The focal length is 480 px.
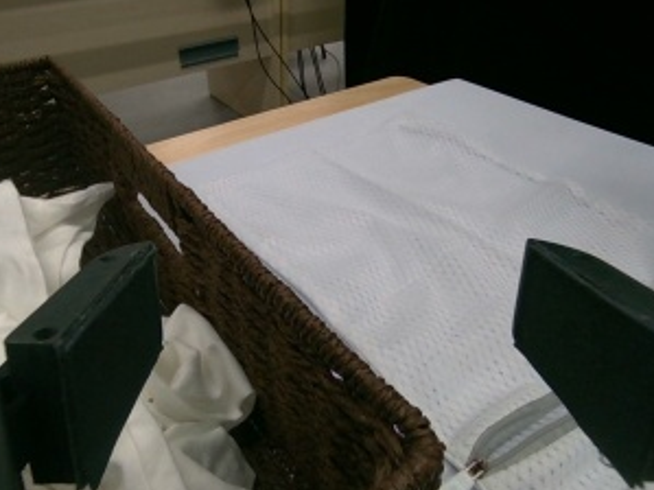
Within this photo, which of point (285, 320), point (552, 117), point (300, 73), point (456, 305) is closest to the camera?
point (285, 320)

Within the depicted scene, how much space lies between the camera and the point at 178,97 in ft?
6.941

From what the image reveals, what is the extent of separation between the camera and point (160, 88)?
7.142 ft

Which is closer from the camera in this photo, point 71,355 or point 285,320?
point 71,355

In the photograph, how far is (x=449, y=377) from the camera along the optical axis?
27.5 centimetres

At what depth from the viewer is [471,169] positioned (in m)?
0.464

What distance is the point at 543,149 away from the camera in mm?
502

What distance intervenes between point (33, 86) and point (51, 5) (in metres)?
1.117

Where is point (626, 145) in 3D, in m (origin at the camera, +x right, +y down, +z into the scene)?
(0.311, -0.104, 0.517)

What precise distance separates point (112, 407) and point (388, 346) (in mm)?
231

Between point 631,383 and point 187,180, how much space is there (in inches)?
16.03

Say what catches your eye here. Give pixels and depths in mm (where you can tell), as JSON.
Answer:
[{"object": "basket wall", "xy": [263, 296], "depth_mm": 168}, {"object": "mesh bag", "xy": [394, 230]}]

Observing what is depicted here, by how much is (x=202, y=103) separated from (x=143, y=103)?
0.853 ft

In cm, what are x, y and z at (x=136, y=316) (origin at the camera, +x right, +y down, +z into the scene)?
(-3.4, 1.3, 8.3)

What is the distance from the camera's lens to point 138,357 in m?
0.083

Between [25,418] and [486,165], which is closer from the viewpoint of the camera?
[25,418]

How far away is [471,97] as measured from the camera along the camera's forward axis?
2.009ft

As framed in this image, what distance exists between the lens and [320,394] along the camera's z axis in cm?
16.1
